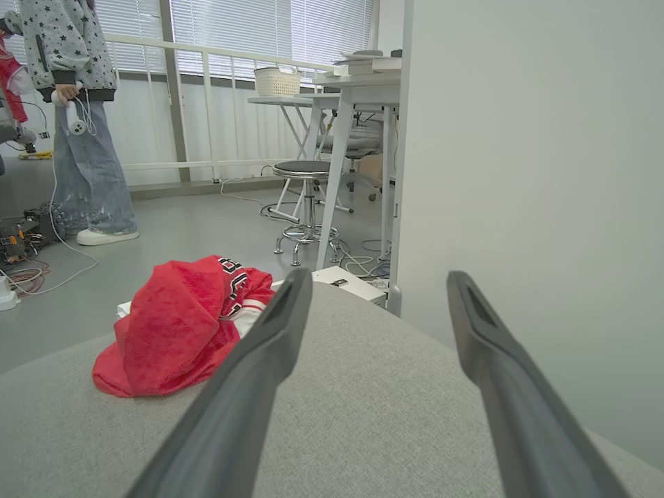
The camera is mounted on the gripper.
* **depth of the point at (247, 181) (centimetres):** 307
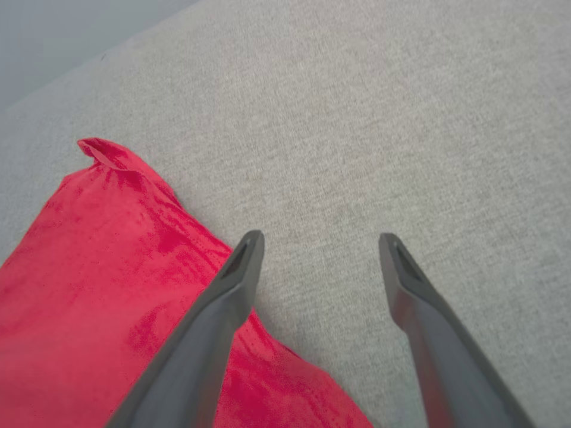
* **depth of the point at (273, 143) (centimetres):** 19
